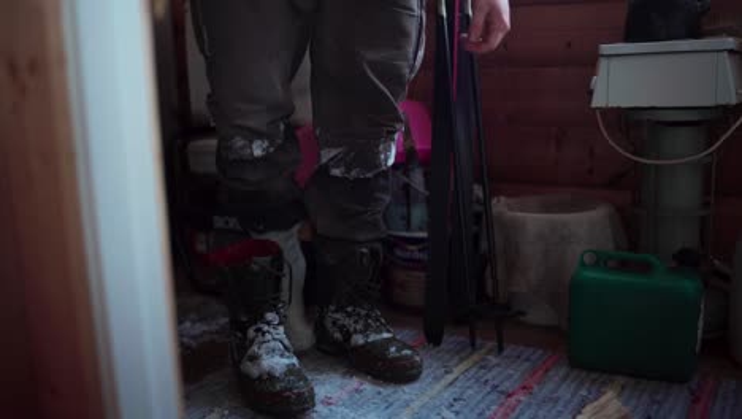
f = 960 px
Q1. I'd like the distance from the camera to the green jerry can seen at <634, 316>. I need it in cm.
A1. 203.1

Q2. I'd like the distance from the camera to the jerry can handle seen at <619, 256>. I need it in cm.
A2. 207.4

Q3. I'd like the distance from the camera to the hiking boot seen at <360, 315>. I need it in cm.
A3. 214.0

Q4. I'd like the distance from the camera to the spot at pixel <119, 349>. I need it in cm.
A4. 114.9

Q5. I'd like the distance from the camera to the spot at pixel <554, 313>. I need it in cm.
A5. 238.0

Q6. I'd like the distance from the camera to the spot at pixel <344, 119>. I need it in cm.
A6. 202.9

